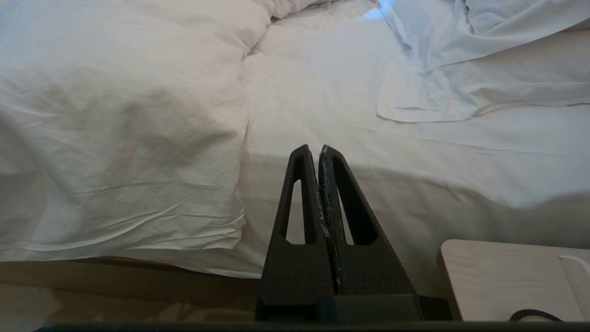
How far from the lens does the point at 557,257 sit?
30.7 centimetres

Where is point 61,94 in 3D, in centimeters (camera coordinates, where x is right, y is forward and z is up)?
(-25.8, 31.7, 8.2)

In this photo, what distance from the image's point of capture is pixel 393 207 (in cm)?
38.0

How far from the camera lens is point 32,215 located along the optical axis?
1.232ft

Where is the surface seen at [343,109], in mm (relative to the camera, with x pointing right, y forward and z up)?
(67, 424, 85)

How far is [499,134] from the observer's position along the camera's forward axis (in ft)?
1.242

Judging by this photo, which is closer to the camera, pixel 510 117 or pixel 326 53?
pixel 510 117

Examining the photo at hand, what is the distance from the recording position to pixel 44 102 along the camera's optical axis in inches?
12.56

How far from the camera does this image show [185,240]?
399 mm

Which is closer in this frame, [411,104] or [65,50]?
[65,50]

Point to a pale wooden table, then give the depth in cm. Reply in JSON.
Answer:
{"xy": [507, 276], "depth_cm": 28.8}

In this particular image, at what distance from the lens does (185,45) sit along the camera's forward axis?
15.38 inches

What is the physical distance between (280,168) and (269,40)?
1.408 ft

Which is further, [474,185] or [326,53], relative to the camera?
[326,53]

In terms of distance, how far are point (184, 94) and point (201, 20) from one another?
16.6cm

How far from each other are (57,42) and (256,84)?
0.256 metres

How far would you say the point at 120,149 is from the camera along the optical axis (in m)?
0.339

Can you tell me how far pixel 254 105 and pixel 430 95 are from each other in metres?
0.257
